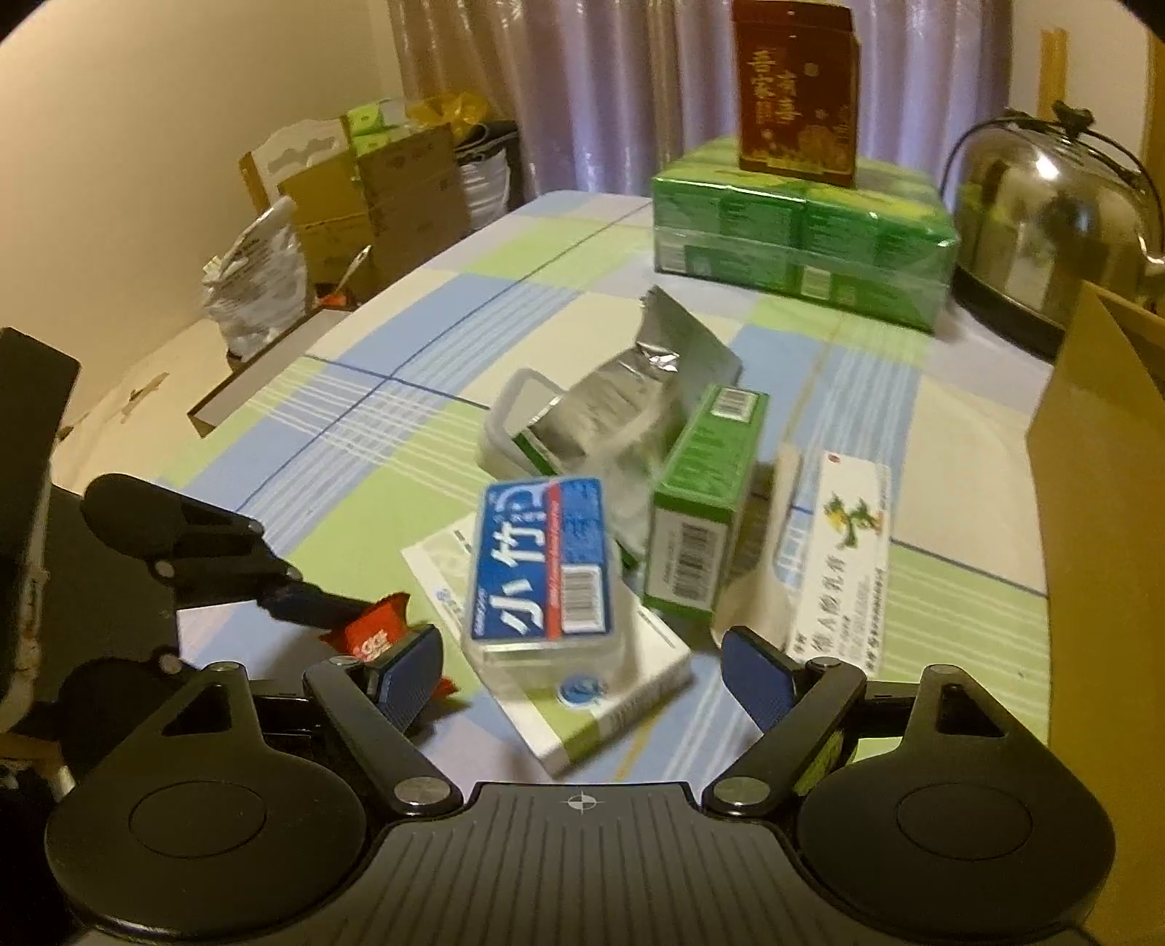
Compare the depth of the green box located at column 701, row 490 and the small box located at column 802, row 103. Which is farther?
The small box is deeper.
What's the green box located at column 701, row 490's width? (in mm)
Something like 30 millimeters.
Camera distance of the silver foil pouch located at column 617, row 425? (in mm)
Estimated at 246 millimeters.
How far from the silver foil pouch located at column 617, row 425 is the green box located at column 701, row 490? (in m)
roughly 0.08 meters
